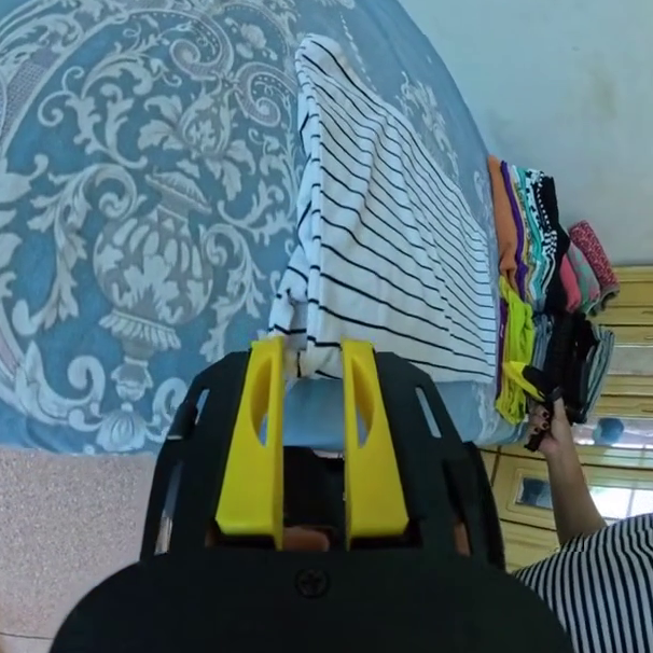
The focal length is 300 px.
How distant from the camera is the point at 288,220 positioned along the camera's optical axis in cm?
28.3

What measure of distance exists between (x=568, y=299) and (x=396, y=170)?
1391mm

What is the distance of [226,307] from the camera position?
22.7cm

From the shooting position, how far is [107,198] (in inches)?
6.38

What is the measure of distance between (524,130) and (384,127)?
1.078 m

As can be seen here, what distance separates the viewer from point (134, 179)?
0.176 meters

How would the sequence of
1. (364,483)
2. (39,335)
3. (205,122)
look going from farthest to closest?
(205,122)
(39,335)
(364,483)

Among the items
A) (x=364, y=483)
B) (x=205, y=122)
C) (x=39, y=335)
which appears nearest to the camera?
(x=364, y=483)

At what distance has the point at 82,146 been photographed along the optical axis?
0.476 feet

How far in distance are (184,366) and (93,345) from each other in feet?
0.212

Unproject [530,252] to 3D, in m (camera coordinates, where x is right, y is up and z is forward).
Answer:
(0.744, 0.282, 0.956)

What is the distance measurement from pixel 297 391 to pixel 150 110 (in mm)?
267

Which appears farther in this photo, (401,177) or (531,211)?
(531,211)

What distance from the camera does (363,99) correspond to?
407 mm

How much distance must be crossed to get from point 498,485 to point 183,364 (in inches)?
91.88

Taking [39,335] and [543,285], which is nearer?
[39,335]

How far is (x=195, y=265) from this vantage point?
0.689 ft

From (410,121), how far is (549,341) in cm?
128.4

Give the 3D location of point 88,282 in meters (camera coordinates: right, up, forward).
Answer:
(-0.146, 0.030, 0.152)

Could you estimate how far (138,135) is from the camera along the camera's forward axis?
17.7 cm

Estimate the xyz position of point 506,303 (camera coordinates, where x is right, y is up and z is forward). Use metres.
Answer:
(0.654, 0.094, 0.995)

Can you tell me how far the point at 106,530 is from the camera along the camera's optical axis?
60.1cm

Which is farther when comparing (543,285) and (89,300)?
(543,285)
